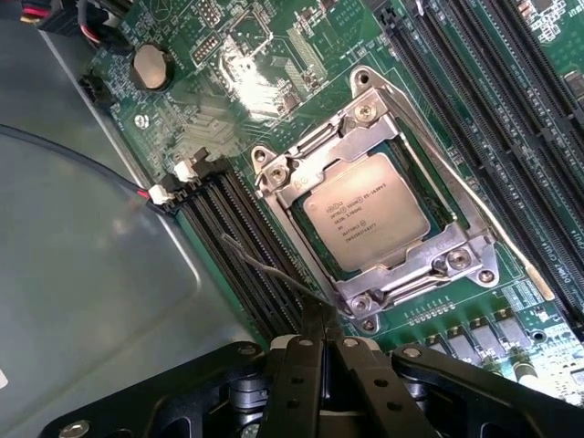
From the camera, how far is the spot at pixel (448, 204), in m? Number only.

0.143

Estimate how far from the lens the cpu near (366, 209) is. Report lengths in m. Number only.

0.150

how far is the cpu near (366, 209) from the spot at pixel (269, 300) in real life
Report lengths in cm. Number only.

7.0

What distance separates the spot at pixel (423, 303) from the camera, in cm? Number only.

15.9

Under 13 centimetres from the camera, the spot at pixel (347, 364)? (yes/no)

Yes

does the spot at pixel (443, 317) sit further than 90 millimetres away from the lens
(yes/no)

Yes

